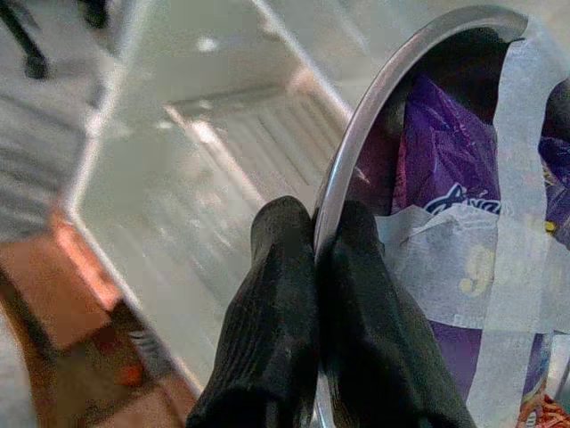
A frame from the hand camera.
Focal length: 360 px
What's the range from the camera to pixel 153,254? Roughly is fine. 57 cm.
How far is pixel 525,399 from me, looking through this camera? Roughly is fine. 12 cm.
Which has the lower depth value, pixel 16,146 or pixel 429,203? Pixel 429,203.
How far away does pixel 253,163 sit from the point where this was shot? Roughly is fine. 44 cm.
